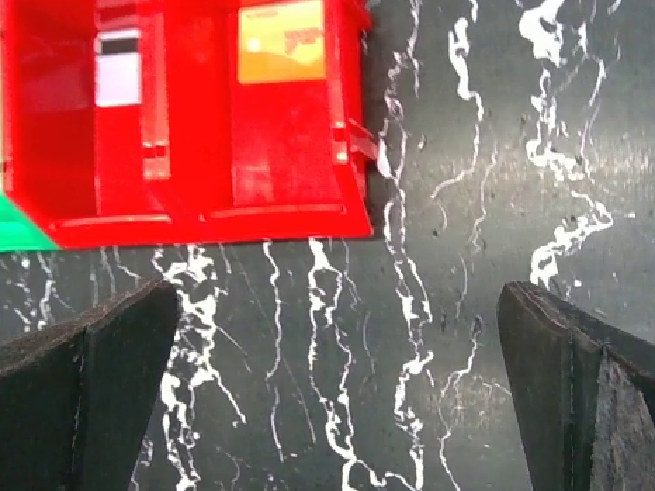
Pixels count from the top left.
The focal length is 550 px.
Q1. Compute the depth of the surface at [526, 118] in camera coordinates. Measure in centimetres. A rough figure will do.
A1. 34 cm

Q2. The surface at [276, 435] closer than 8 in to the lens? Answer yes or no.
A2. No

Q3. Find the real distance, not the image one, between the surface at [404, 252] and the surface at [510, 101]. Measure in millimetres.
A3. 120 mm

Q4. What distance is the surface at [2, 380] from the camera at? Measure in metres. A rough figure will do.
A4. 0.08 m

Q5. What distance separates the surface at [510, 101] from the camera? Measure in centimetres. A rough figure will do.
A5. 34 cm

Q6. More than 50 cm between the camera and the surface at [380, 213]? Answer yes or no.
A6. No

